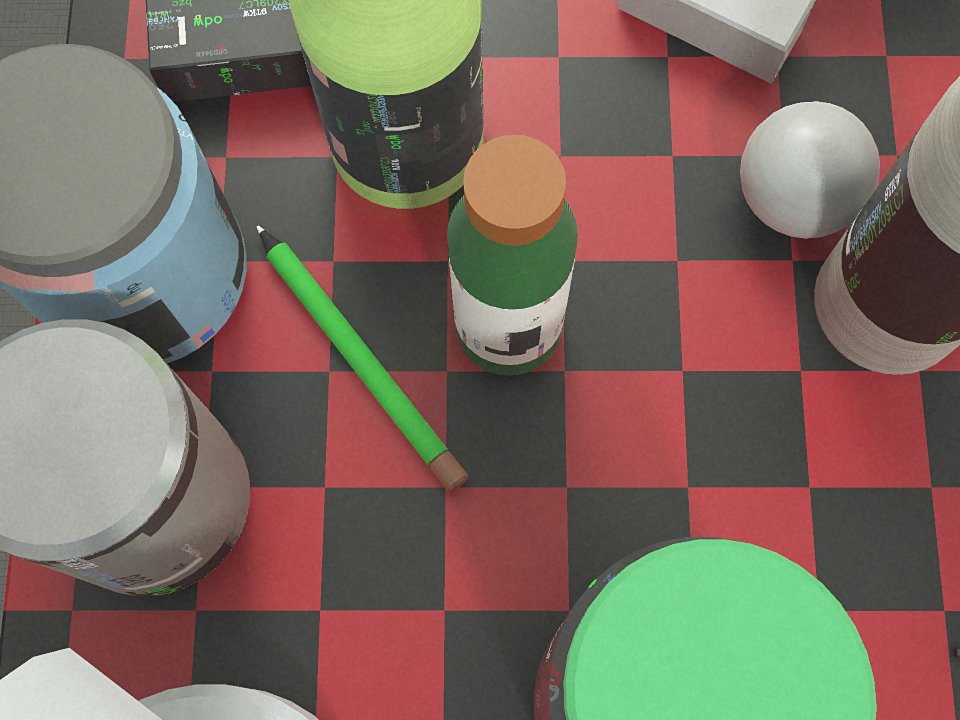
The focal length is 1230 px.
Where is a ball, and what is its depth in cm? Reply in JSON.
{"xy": [809, 169], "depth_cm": 45.2}
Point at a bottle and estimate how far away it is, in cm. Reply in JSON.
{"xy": [511, 255], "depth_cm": 37.6}
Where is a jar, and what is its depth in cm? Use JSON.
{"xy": [111, 202], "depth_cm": 38.3}
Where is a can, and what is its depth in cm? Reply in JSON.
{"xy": [112, 462], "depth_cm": 36.1}
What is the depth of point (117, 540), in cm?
35.8
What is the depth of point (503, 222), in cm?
35.6
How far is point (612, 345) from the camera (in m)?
0.485
